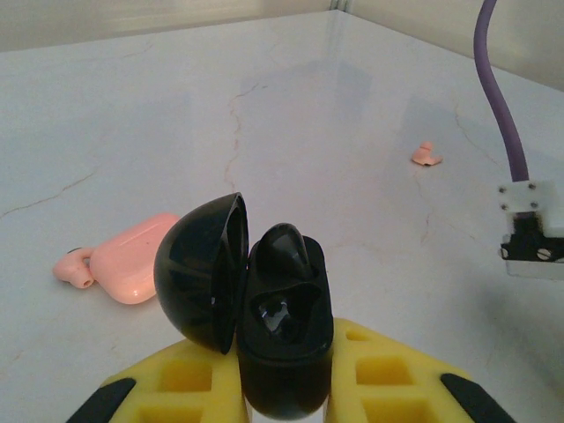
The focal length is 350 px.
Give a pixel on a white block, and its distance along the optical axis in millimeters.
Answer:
(525, 195), 168 millimeters

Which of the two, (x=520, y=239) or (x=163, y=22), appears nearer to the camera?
(x=520, y=239)

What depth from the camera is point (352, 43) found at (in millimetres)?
591

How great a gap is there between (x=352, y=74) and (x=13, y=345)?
18.46 inches

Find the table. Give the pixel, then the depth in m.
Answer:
[264,106], 0.382 m

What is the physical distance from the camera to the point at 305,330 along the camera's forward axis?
0.073 m

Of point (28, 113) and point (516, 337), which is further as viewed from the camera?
point (28, 113)

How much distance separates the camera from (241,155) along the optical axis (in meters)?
0.308

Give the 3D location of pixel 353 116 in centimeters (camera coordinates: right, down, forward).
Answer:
(8.0, -10.6, 38.9)

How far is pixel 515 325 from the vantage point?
209mm

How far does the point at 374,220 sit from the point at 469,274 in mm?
74

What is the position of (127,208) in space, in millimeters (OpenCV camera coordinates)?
(-110, -2, 244)

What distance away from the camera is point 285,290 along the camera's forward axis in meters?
0.081

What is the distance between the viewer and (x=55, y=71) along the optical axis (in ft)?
1.269

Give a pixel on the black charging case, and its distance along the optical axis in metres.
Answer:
(286, 379), 0.066 metres

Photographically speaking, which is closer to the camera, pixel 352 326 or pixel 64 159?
pixel 352 326

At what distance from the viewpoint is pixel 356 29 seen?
65.9cm

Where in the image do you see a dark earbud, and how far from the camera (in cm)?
(283, 251), 8.8 cm

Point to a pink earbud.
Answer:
[74, 266]

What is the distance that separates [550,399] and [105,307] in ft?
0.785

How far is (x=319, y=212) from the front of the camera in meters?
0.264

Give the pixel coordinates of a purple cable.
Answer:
(495,92)

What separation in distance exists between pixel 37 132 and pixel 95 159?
2.71 inches
